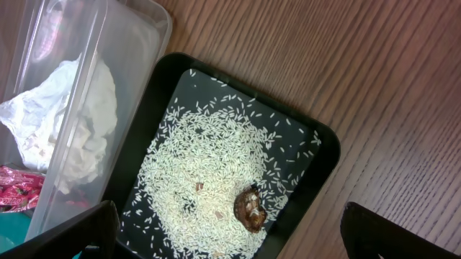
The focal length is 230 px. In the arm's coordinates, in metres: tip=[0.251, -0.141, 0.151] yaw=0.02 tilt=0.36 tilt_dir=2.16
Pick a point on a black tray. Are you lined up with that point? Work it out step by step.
Black tray: at (176, 63)
Spot straight below the gripper: (259, 142)
Gap right in the picture ≈ -0.083 m
Gap up in the picture ≈ 0.083 m
Picture right, in the arm's axes = (cos(yaw), sin(yaw)) = (cos(0.02), sin(0.02)) = (1.000, 0.020)
Picture up, in the arm's axes = (-sin(yaw), cos(yaw)) = (-0.020, 1.000)
Move = gap right · picture right + gap up · picture up = -0.083 · (1.000, 0.020) + 0.083 · (-0.020, 1.000) = (-0.085, 0.081) m
New position = tip + move = (0.251, -0.141) + (-0.085, 0.081) = (0.166, -0.060) m
Length of the move = √((-0.085)² + 0.081²) = 0.117 m
Lined up (within 0.02 m)? 0.117 ≥ 0.02, so no
